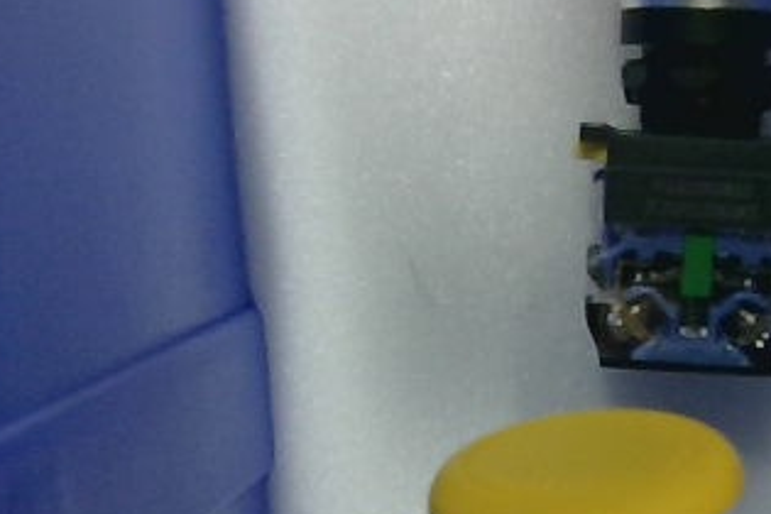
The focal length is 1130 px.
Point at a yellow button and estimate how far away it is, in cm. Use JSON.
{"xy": [605, 488], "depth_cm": 14.5}
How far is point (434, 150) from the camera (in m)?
0.217
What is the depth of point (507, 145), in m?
0.217
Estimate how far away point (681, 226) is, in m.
0.187
